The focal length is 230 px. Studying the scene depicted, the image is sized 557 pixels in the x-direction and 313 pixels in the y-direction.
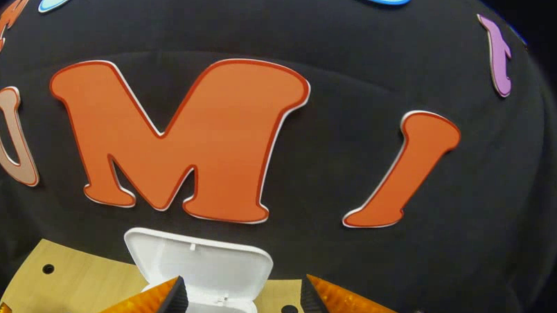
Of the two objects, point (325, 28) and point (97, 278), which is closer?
point (325, 28)

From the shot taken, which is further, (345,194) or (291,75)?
(345,194)

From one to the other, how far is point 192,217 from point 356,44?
0.378 meters

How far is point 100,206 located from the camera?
0.300 m

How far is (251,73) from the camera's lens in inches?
8.85

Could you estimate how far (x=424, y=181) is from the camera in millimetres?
354

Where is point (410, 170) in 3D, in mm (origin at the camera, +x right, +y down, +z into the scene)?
(229, 17, 336)

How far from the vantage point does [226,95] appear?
234 millimetres

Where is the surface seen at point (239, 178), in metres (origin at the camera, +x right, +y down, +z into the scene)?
(-0.054, 0.034, 0.302)

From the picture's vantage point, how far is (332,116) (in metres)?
0.271

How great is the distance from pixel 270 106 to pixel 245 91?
35 millimetres

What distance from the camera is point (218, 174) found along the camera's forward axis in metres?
0.294

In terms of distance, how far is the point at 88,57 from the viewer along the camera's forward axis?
165mm

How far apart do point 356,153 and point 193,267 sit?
282 millimetres

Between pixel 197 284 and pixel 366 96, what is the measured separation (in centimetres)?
37.8

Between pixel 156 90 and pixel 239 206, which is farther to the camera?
pixel 239 206

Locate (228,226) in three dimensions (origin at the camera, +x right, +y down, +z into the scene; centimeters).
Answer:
(-8.6, 13.8, 36.5)

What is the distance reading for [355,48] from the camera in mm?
222

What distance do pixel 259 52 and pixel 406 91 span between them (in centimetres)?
19.8

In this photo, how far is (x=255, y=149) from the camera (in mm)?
280

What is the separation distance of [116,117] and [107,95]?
0.036 metres
